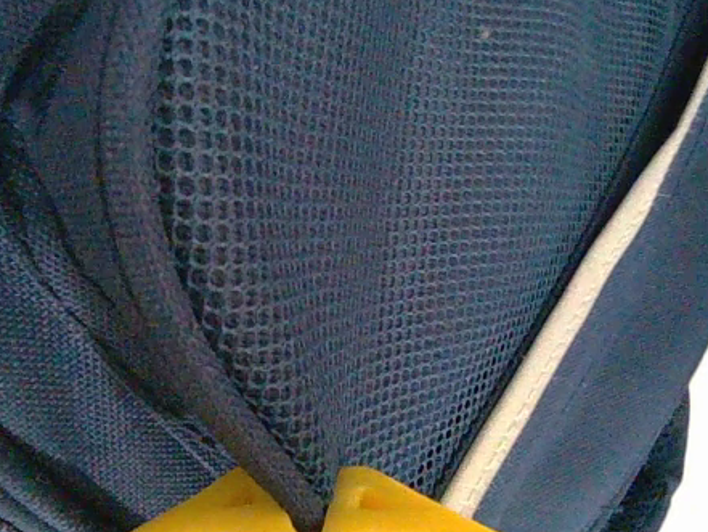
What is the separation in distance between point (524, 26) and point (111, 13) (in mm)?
75

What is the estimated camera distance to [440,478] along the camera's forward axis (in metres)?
0.107

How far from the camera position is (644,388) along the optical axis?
0.513ft

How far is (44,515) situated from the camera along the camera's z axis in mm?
117

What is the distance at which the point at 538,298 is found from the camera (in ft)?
0.401

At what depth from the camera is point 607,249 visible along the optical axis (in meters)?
0.132

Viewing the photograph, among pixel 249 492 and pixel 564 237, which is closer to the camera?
pixel 249 492

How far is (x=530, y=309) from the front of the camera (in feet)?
0.397

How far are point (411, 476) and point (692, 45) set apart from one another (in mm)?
121

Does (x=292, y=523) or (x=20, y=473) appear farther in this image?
(x=20, y=473)

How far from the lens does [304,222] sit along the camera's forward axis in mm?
83

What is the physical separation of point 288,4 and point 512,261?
6.1cm

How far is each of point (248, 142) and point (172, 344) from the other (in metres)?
0.026

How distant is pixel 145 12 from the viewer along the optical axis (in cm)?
6.6

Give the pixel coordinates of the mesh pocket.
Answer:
(434,204)

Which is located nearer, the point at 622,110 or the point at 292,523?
the point at 292,523

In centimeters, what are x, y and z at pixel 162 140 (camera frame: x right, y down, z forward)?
(-2.1, -1.4, 6.9)

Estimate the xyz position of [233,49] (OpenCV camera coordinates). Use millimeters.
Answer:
(-14, -25, 73)
